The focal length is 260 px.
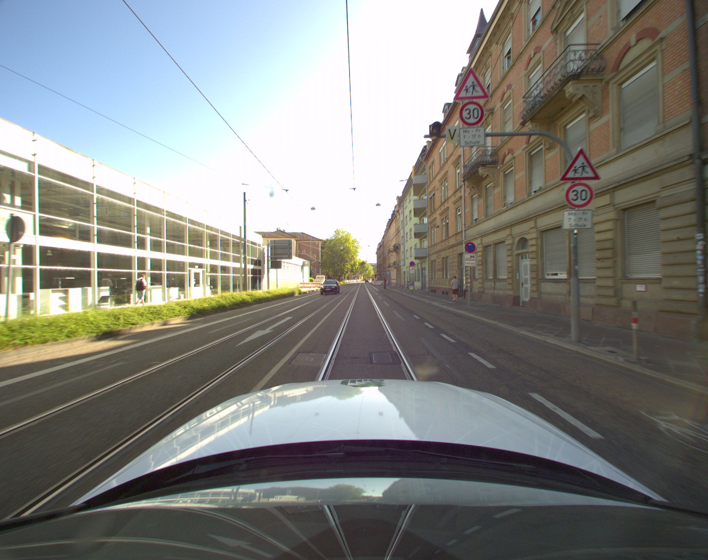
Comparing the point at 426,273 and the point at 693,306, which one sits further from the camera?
the point at 426,273

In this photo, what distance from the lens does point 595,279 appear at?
8.51 meters

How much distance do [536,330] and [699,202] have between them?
4.33 meters

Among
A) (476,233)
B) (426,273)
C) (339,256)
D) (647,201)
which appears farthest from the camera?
(339,256)

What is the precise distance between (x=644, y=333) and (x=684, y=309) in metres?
0.91

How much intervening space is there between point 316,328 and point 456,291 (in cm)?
1243

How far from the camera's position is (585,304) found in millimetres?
8933

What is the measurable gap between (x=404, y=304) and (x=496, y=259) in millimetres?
5786

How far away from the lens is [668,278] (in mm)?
6438

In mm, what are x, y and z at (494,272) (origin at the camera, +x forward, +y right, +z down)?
(15147, 7752, -327)

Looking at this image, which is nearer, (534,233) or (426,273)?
(534,233)

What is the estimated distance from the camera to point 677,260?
6.23m

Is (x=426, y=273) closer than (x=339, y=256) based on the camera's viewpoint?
Yes

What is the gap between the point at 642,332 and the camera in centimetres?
675

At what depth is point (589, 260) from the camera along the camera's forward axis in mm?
9042

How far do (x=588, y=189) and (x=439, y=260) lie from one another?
1968 centimetres

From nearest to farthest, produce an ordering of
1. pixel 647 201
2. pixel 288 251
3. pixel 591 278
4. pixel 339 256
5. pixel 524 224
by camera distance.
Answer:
pixel 647 201
pixel 591 278
pixel 524 224
pixel 288 251
pixel 339 256

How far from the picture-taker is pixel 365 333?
24.7ft

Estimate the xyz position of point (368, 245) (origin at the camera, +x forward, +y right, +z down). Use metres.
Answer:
(57.76, 2.05, -7.15)

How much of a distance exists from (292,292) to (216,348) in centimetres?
2244

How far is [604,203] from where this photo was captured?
807cm

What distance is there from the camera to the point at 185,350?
5.74 metres

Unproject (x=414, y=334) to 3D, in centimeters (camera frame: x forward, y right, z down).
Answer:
(726, 152, 152)
